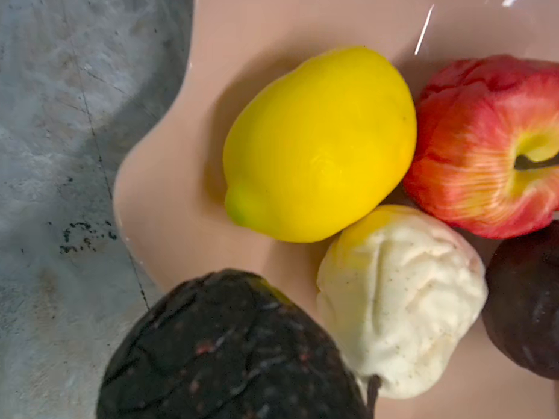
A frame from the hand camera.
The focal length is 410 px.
Seen from the camera, is the motion left or right when the hand shifts sideways from where the red apple @ (520, 123) is to where the rough-skinned yellow fruit @ (323, 138) is?
left

If the arms must not cross, with one working from the image's left and the other from its right, which object goes to the left arm, the red apple @ (520, 123) or the rough-skinned yellow fruit @ (323, 138)?
the rough-skinned yellow fruit

